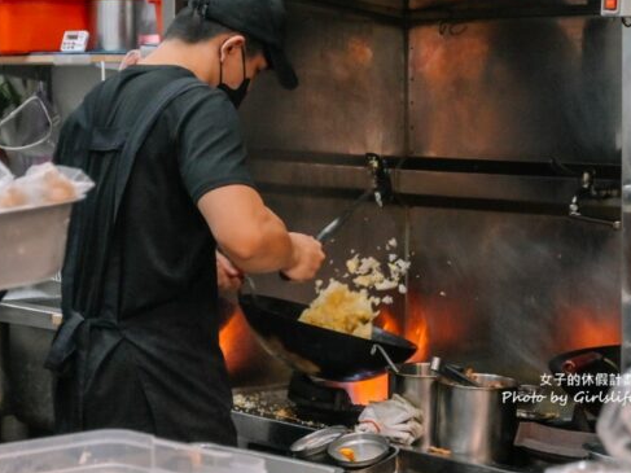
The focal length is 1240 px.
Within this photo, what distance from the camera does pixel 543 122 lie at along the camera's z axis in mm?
3561

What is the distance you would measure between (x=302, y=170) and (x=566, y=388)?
96 centimetres

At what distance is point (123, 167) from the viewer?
99.3 inches

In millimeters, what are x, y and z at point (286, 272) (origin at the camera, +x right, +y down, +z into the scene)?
(-63, 80, 2734)

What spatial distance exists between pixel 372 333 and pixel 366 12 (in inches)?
38.6

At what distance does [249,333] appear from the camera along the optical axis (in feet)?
11.2

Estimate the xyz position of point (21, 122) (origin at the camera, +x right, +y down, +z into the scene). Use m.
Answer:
(-1.06, -0.41, 4.42)

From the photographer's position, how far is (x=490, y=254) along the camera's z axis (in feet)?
11.9

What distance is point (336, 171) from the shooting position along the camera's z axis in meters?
3.56

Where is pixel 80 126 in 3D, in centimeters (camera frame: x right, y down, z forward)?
(-51, -24, 266)

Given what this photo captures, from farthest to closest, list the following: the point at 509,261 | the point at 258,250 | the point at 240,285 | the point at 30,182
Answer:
the point at 509,261, the point at 240,285, the point at 258,250, the point at 30,182

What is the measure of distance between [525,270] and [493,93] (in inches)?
20.6

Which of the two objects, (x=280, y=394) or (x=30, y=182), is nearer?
(x=30, y=182)

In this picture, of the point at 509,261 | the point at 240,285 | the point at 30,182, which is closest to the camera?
the point at 30,182

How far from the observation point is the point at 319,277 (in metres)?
3.49

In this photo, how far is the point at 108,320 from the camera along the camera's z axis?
2.57 m

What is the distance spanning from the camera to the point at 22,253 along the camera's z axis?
1.39 m

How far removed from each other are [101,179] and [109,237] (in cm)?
13

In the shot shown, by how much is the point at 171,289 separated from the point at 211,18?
0.59 meters

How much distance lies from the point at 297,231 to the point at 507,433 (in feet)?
2.92

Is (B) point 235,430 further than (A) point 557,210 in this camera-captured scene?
No

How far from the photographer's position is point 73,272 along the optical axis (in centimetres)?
265

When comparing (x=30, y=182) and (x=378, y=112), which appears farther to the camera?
(x=378, y=112)
